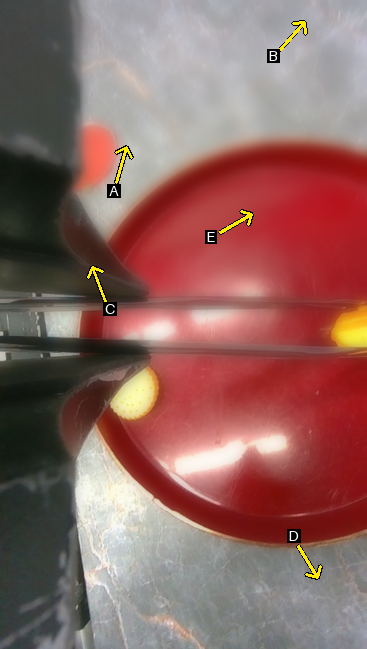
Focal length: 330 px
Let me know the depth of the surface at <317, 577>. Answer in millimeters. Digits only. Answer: 228
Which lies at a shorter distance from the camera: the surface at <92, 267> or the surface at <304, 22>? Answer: surface at <92, 267>
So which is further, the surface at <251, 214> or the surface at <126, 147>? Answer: surface at <126, 147>
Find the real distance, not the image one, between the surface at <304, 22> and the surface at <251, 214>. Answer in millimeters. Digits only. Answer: 191
